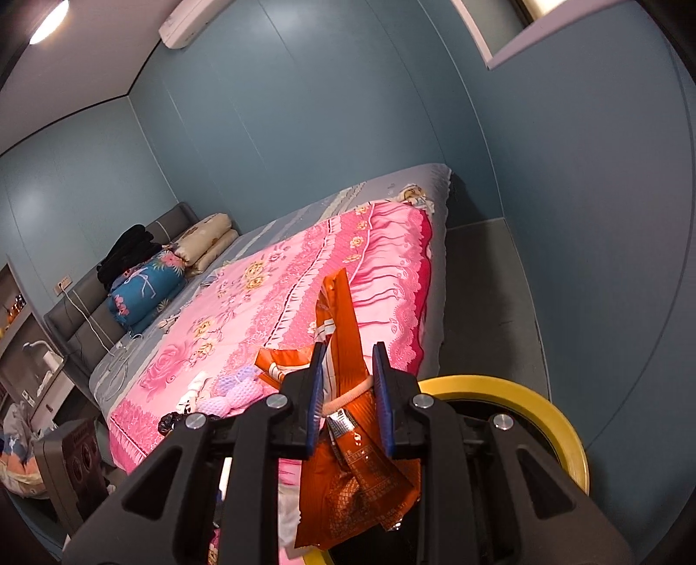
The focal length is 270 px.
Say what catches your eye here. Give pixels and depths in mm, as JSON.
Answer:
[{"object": "orange snack wrapper", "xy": [348, 470], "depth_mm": 93}]

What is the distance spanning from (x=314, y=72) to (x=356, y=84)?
0.962ft

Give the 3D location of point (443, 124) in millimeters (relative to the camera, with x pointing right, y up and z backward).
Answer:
(534, 897, -1268)

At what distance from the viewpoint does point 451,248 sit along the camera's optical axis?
57.90 inches

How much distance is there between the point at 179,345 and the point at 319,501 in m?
1.041

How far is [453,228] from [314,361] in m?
1.743

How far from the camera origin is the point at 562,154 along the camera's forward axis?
11.46 inches

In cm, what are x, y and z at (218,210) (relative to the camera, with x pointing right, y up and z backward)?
(-123.6, 67.3, -223.3)

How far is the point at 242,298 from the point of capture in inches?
35.86

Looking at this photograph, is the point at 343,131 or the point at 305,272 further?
the point at 343,131

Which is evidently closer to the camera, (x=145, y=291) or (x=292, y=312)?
(x=292, y=312)

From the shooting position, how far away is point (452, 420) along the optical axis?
72 mm

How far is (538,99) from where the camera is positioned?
0.934 feet

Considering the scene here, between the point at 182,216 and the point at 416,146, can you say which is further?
the point at 182,216

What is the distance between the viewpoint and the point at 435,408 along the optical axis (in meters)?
0.079

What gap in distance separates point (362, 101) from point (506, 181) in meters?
0.941

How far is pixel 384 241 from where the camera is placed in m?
0.729

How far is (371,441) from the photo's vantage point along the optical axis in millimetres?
96
